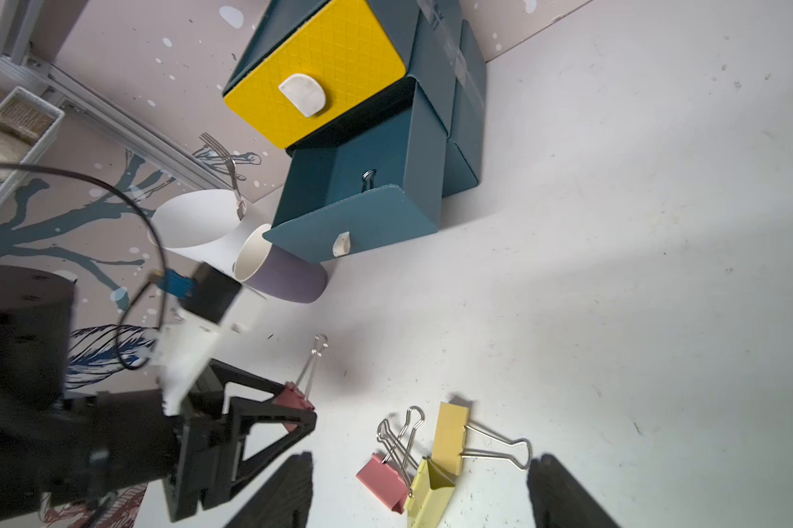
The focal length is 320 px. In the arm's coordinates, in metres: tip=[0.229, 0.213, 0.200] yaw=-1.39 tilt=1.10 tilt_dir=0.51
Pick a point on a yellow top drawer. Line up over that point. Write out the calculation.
Yellow top drawer: at (340, 49)
Spot straight below the gripper: (562, 486)
Error right in the picture ≈ -0.070 m
Error up in the picture ≈ 0.286 m
Picture right, in the arm's axes = (cos(yaw), sin(yaw)) = (cos(-1.39), sin(-1.39)) = (0.180, -0.984)
Picture up, in the arm's axes = (-sin(yaw), cos(yaw)) = (0.984, 0.180)
Move = error right × picture right + error up × picture up = -0.070 × (0.180, -0.984) + 0.286 × (0.984, 0.180) = (0.269, 0.120) m
New position = tip + move = (0.229, 0.213) + (0.269, 0.120) = (0.498, 0.333) m
Length of the move = √(0.269² + 0.120²) = 0.295 m
Lined up already (within 0.02 m)? 0.295 ≥ 0.02, so no
